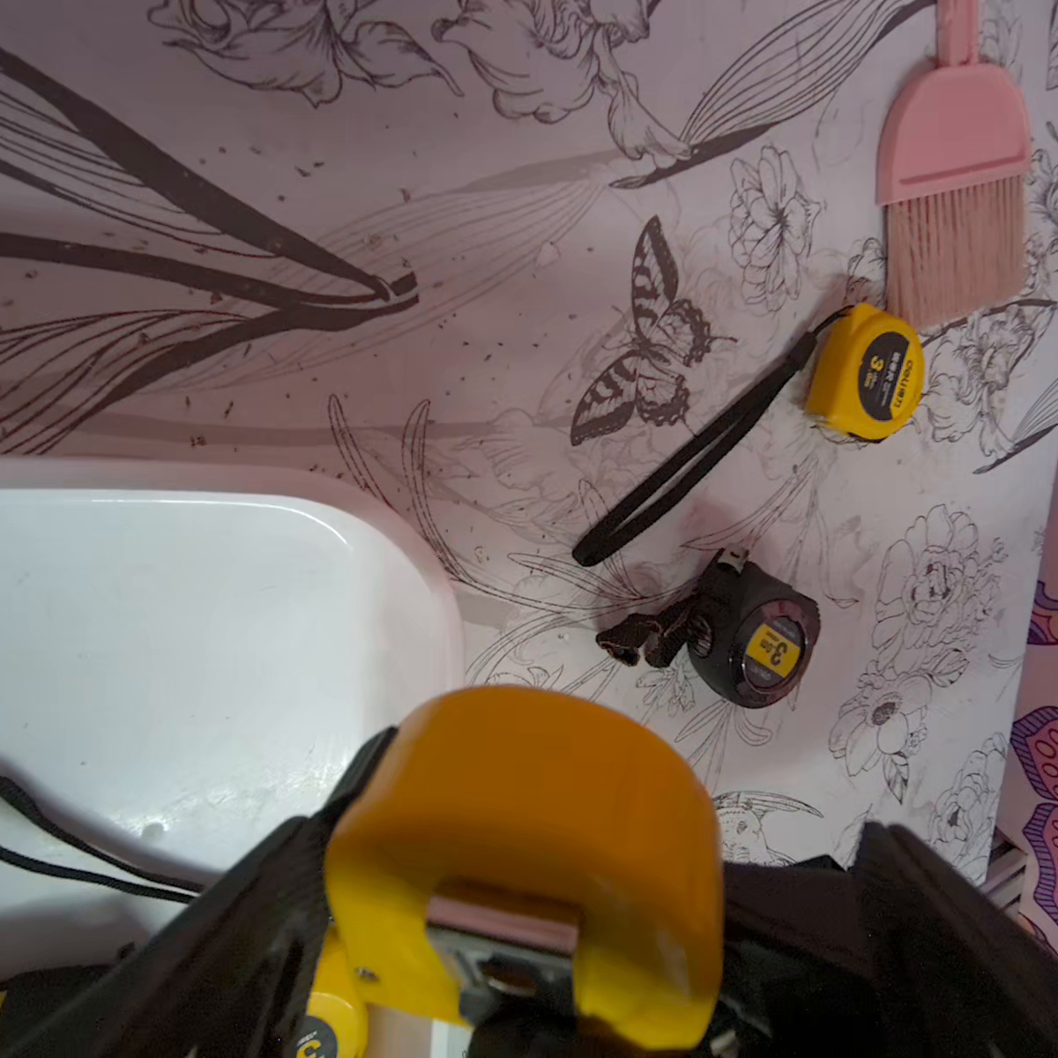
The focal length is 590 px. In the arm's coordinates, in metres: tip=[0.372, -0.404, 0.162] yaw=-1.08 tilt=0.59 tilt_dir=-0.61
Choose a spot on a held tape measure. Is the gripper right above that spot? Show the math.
Held tape measure: at (523, 825)
Going straight down, the gripper lands at: (401, 589)
Offset right in the image ≈ -0.018 m (as if seen from straight overhead; perspective puts the point's pixel right of the landing spot)
Offset up in the image ≈ 0.020 m (as if seen from straight overhead; perspective puts the point's pixel below the landing spot)
Image right, in the arm's axes = (cos(yaw), sin(yaw)) = (cos(-1.08), sin(-1.08)) = (0.471, -0.882)
Image up, in the arm's axes = (-sin(yaw), cos(yaw)) = (0.882, 0.471)
Move = offset right · image right + offset up · image up = -0.018 · (0.471, -0.882) + 0.020 · (0.882, 0.471) = (0.009, 0.025) m
New position = tip + move = (0.372, -0.404) + (0.009, 0.025) = (0.381, -0.379) m
Length of the move = √(0.009² + 0.025²) = 0.027 m
Lined up (within 0.02 m)? 0.027 ≥ 0.02, so no
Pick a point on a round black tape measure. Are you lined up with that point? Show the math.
Round black tape measure: at (758, 639)
Going straight down, the gripper lands at: (401, 589)
Offset right in the image ≈ 0.141 m
Offset up in the image ≈ -0.035 m
Image right, in the arm's axes = (cos(yaw), sin(yaw)) = (cos(-1.08), sin(-1.08)) = (0.471, -0.882)
Image up, in the arm's axes = (-sin(yaw), cos(yaw)) = (0.882, 0.471)
Move = offset right · image right + offset up · image up = 0.141 · (0.471, -0.882) + (-0.035) · (0.882, 0.471) = (0.036, -0.141) m
New position = tip + move = (0.372, -0.404) + (0.036, -0.141) = (0.408, -0.545) m
Length of the move = √(0.036² + (-0.141)²) = 0.146 m
Lined up (within 0.02 m)? 0.146 ≥ 0.02, so no
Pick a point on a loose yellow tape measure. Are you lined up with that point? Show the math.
Loose yellow tape measure: at (868, 369)
Going straight down, the gripper lands at: (401, 589)
Offset right in the image ≈ 0.209 m
Offset up in the image ≈ 0.074 m
Image right, in the arm's axes = (cos(yaw), sin(yaw)) = (cos(-1.08), sin(-1.08)) = (0.471, -0.882)
Image up, in the arm's axes = (-sin(yaw), cos(yaw)) = (0.882, 0.471)
Move = offset right · image right + offset up · image up = 0.209 · (0.471, -0.882) + 0.074 · (0.882, 0.471) = (0.164, -0.149) m
New position = tip + move = (0.372, -0.404) + (0.164, -0.149) = (0.536, -0.553) m
Length of the move = √(0.164² + (-0.149)²) = 0.222 m
Lined up (within 0.02 m)? 0.222 ≥ 0.02, so no
